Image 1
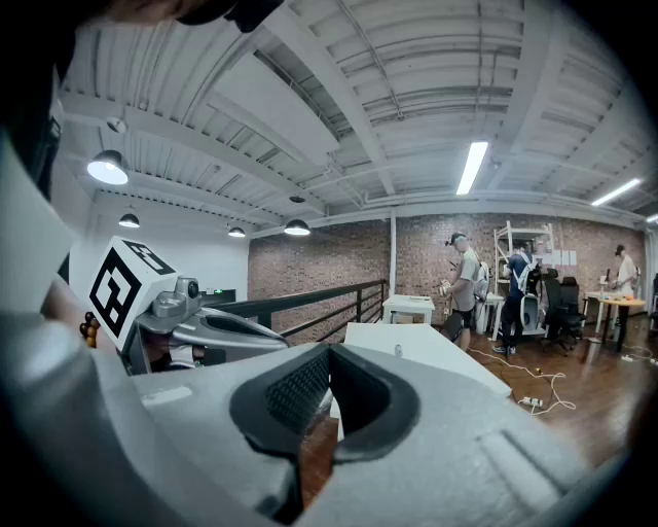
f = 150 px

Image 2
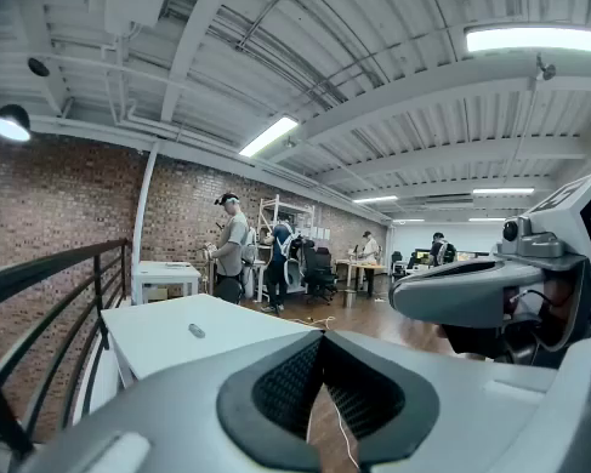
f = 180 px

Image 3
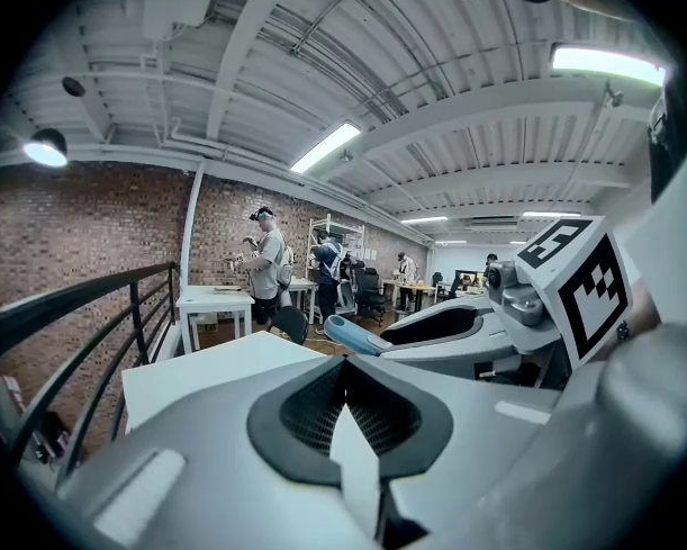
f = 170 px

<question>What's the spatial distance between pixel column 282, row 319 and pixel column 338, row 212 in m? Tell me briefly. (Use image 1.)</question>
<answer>Estimated: 3.66 m.</answer>
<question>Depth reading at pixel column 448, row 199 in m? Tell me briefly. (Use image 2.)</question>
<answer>About 4.01 m.</answer>
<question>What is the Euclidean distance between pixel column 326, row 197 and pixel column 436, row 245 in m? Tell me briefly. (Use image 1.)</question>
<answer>Estimated: 2.67 m.</answer>
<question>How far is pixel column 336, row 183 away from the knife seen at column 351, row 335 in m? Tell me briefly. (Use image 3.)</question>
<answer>Straight line: 4.03 m.</answer>
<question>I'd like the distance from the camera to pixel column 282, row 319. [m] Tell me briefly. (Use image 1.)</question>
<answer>4.71 m, roughly.</answer>
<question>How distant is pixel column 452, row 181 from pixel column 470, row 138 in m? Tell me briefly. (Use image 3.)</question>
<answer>Estimated: 0.98 m.</answer>
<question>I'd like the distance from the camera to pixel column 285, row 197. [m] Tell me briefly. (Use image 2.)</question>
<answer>It's about 4.19 m away.</answer>
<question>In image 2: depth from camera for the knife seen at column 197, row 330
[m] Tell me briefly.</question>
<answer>Roughly 0.60 m from the viewpoint.</answer>
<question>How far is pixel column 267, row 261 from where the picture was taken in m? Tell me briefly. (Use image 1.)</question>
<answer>About 5.14 m from the camera.</answer>
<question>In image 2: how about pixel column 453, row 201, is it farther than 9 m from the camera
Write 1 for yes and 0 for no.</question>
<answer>0</answer>
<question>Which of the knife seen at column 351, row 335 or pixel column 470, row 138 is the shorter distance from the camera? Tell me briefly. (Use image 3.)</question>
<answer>The closer one is the knife seen at column 351, row 335.</answer>
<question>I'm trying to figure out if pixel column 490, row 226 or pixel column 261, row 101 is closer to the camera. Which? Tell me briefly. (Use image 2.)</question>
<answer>Pixel column 261, row 101, by the look of it.</answer>
